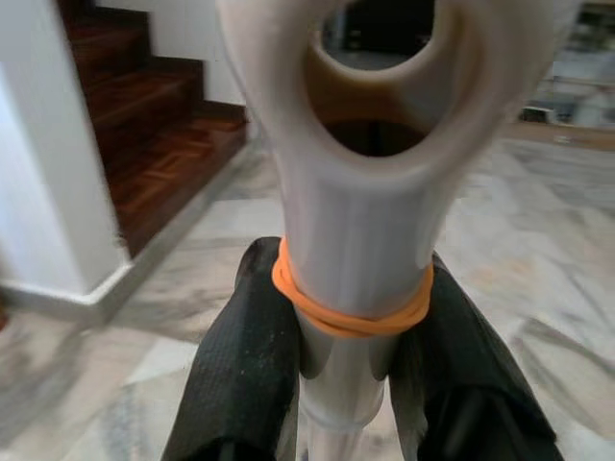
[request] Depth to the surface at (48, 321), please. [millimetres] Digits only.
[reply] 978
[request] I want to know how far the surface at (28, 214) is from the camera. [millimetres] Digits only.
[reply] 819
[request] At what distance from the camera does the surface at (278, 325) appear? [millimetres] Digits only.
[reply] 63
